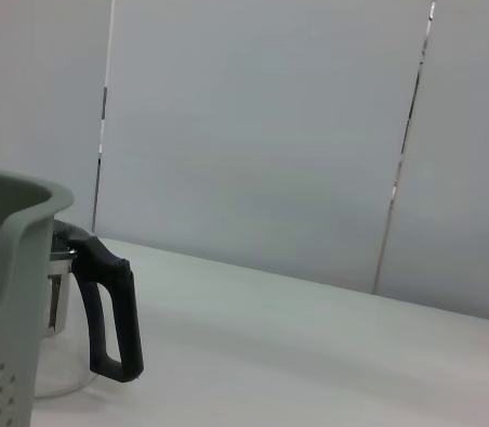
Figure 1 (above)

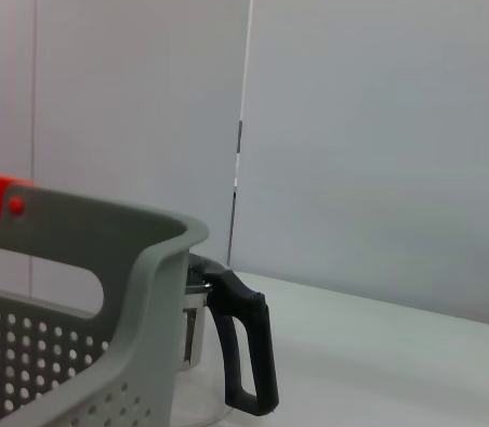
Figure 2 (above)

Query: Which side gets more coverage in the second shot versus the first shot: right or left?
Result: Left
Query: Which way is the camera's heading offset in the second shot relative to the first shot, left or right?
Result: Left
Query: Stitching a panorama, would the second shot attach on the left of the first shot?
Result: Yes
